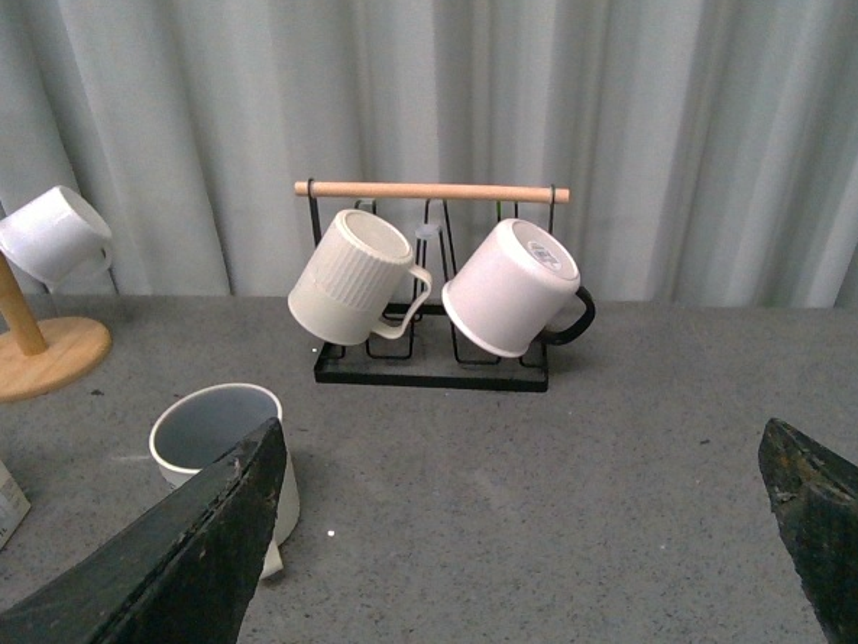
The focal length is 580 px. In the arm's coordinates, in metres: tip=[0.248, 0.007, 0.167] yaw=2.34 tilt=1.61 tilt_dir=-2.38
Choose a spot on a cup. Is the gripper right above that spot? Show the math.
Cup: at (217, 433)
Spot straight below the gripper: below the image
Gap right in the image ≈ -0.191 m
Gap up in the image ≈ 0.245 m
Image right, in the arm's axes = (cos(yaw), sin(yaw)) = (cos(2.34), sin(2.34)) = (-0.696, 0.718)
Image up, in the arm's axes = (-sin(yaw), cos(yaw)) = (-0.718, -0.696)
Move = gap right * image right + gap up * image up = -0.191 * (-0.696, 0.718) + 0.245 * (-0.718, -0.696) = (-0.043, -0.308) m
Goal = tip + move = (0.248, 0.007) + (-0.043, -0.308) = (0.205, -0.301) m
Distance to move = sqrt((-0.043)^2 + (-0.308)^2) = 0.311 m
Lined up (within 0.02 m)? 0.311 >= 0.02, so no
